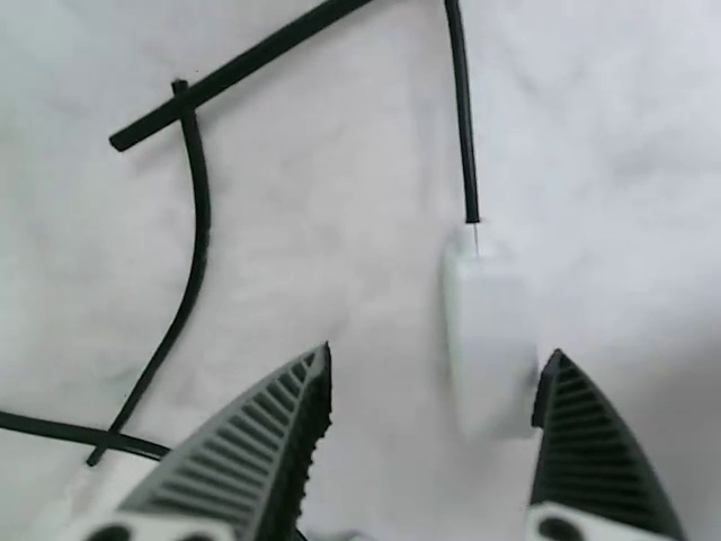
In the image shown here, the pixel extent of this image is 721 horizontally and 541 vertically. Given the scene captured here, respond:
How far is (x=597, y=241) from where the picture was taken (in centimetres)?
14.2

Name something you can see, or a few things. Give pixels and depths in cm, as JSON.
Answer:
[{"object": "thin black lead", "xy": [461, 113], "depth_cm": 13.0}]

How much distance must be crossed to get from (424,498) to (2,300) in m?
0.149

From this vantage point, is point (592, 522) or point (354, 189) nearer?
point (592, 522)

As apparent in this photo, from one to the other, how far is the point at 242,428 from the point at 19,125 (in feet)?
0.335

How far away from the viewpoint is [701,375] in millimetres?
158

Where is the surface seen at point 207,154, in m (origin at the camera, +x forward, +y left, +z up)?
(0.135, 0.041, 0.031)

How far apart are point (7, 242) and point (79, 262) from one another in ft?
0.067

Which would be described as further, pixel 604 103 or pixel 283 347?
pixel 283 347

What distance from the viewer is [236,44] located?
0.125 metres

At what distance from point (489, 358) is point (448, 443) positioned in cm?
3.7

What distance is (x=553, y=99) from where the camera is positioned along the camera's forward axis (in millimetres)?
129

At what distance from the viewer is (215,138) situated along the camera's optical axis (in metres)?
0.133

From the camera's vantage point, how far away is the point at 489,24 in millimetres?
123

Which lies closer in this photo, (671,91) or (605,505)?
(605,505)

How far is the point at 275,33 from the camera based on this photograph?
0.121m

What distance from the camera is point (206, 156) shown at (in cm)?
13.5

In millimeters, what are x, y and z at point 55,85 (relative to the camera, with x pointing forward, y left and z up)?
(129, 77, 47)
